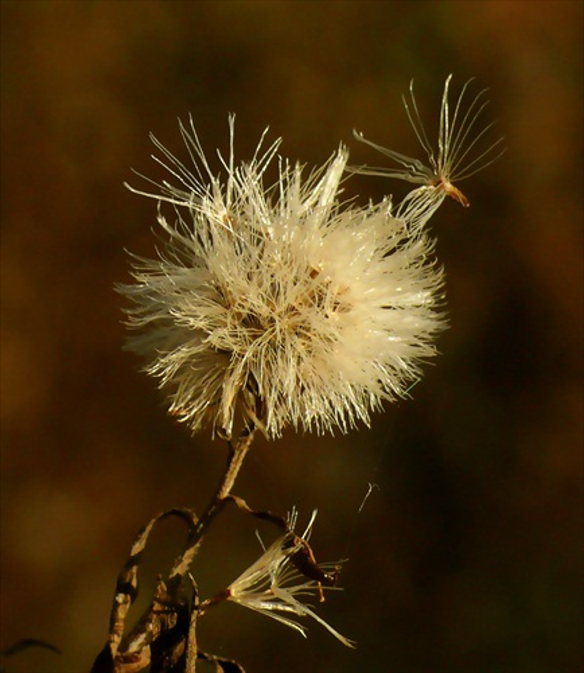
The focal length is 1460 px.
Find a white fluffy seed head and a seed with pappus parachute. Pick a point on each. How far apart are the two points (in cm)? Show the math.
White fluffy seed head: pixel (283, 296), depth ≈ 8.7 cm
Seed with pappus parachute: pixel (447, 147), depth ≈ 8.8 cm
Difference across the image ≈ 1.3 cm
Depth difference = 8.8 − 8.7 = 0.1 cm
Straight-line distance = √(difference across the image² + depth difference²) = √(1.3² + 0.1²) = 1.3 cm
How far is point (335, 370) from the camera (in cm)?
8.7
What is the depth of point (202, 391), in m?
0.09
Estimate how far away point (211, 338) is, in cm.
8.5
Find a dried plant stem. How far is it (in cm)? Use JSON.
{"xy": [226, 479], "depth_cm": 7.9}
